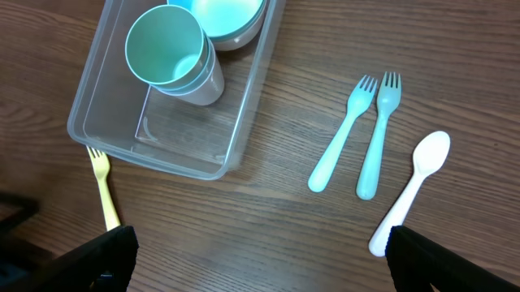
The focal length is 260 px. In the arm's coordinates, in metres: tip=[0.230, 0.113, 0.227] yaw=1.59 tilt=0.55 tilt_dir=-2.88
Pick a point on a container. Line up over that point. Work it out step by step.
Container: at (181, 138)
Spot straight below the gripper: (286, 193)
Error right in the picture ≈ -0.144 m
Error up in the picture ≈ 0.071 m
Picture right, in the arm's axes = (cos(yaw), sin(yaw)) = (cos(1.59), sin(1.59)) = (-0.019, 1.000)
Picture up, in the arm's axes = (-sin(yaw), cos(yaw)) = (-1.000, -0.019)
Move = error right × picture right + error up × picture up = -0.144 × (-0.019, 1.000) + 0.071 × (-1.000, -0.019) = (-0.068, -0.145) m
Goal = tip + move = (0.230, 0.113) + (-0.068, -0.145) = (0.162, -0.032) m
Length of the move = √((-0.068)² + (-0.145)²) = 0.160 m
Lined up already (within 0.02 m)? 0.160 ≥ 0.02, so no
